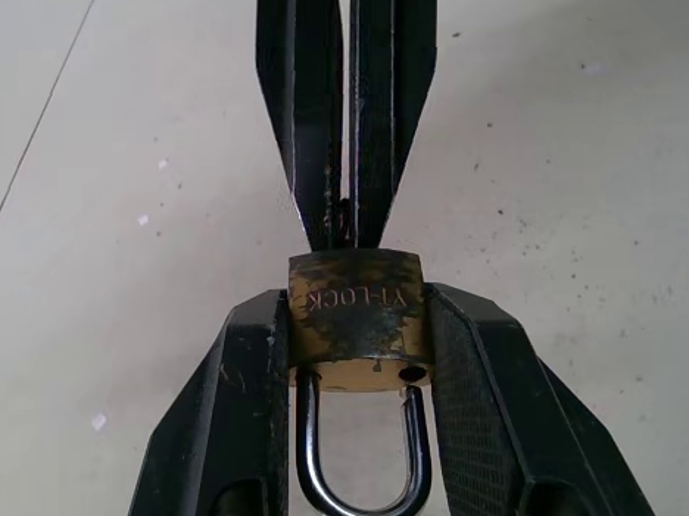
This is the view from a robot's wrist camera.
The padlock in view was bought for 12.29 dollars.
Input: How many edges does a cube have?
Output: A cube has 12 edges.
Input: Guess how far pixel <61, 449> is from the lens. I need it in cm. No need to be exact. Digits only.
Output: 19
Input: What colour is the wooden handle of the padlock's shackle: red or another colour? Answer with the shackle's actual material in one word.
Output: Metal
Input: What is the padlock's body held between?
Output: Black gripper fingers
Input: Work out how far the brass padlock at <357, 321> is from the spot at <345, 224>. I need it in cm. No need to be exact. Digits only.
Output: 2
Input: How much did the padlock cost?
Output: The padlock cost 12.29 dollars.
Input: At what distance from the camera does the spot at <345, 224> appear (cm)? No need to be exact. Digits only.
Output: 10
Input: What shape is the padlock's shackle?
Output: A U shape
